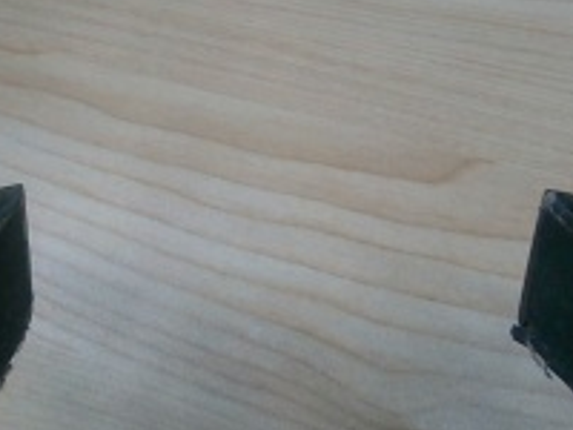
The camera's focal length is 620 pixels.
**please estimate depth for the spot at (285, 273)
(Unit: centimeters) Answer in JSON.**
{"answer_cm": 14.2}

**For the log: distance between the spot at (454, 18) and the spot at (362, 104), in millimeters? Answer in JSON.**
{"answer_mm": 55}

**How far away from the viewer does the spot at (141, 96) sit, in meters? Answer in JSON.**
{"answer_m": 0.176}

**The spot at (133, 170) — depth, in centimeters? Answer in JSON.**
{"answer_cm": 15.8}

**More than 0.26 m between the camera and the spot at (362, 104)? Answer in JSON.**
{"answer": false}

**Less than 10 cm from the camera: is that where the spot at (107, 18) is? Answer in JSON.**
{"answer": false}

